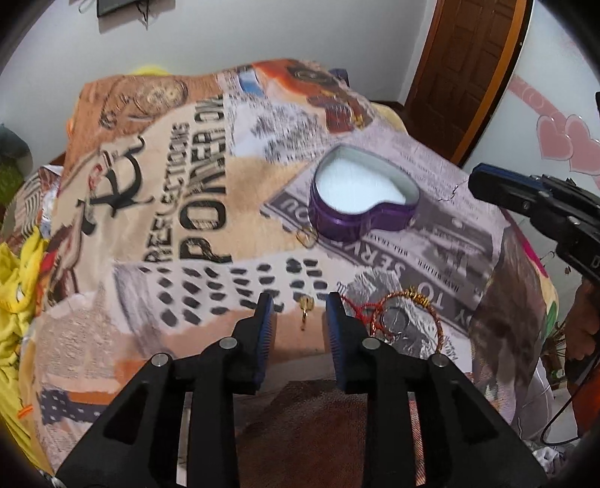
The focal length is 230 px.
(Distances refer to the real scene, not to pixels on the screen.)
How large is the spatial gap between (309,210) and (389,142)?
186 millimetres

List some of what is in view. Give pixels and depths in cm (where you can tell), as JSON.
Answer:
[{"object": "wooden door", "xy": [469, 56]}, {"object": "purple heart-shaped tin", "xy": [360, 222], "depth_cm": 17.3}, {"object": "small gold ring", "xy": [306, 306]}]

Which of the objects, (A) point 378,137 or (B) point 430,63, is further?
(B) point 430,63

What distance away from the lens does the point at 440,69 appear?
1206mm

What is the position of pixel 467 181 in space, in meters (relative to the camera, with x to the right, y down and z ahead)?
(0.251, -0.091, 0.272)

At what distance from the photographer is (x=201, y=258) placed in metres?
0.158

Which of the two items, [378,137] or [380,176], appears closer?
[380,176]

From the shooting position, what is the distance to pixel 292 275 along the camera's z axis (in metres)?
0.165

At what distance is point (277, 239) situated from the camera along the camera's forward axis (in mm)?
184

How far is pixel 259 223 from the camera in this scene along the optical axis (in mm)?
192

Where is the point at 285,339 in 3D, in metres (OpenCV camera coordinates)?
(-0.009, 0.055, 0.123)

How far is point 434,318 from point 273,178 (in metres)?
0.195

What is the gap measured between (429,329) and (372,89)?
6.706 ft

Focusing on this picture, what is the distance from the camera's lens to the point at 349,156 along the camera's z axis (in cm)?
23.0

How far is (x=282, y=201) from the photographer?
0.695ft

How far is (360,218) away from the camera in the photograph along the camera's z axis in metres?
0.170

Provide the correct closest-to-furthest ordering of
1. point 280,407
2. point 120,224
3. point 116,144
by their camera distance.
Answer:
1. point 280,407
2. point 120,224
3. point 116,144

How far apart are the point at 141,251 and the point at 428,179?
307 mm
